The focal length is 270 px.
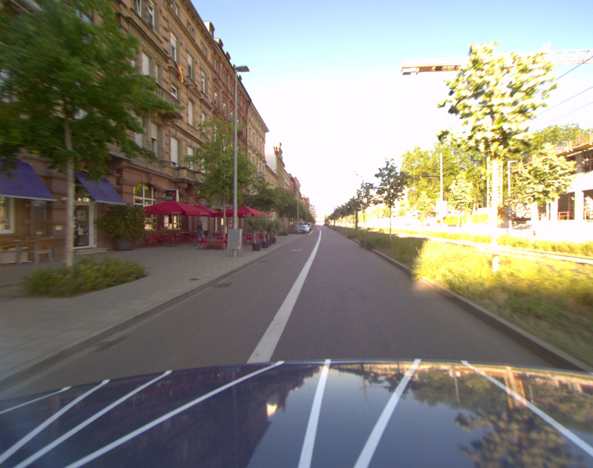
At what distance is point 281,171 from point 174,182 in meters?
48.4

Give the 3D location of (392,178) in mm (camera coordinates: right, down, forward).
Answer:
(5700, -3244, 14906)

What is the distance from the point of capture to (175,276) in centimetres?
876

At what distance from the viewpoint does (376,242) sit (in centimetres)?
1471

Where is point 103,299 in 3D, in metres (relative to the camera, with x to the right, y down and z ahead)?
(-4.06, 1.39, 6.30)

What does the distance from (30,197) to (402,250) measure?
1390 cm

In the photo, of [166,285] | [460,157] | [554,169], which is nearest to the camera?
[166,285]

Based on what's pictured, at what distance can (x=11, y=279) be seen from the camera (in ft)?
27.0

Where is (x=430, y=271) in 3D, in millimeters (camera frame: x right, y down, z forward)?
(3510, 984, 6533)

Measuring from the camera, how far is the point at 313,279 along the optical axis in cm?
817

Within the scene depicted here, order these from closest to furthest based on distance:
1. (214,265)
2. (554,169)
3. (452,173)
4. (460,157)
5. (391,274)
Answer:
(391,274)
(214,265)
(554,169)
(460,157)
(452,173)

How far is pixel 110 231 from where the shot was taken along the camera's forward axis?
13827mm

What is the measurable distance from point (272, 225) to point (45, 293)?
12.8m

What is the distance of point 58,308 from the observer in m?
5.73

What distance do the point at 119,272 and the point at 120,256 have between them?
6.73 metres

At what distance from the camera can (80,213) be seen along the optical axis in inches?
519

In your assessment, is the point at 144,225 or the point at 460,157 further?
the point at 460,157

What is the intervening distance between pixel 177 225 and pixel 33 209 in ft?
33.6

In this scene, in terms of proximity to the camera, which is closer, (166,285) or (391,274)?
(166,285)

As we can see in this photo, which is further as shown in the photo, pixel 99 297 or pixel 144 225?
pixel 144 225

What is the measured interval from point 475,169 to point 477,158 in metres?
2.98

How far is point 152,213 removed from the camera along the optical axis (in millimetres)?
15501

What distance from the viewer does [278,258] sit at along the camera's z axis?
13754mm
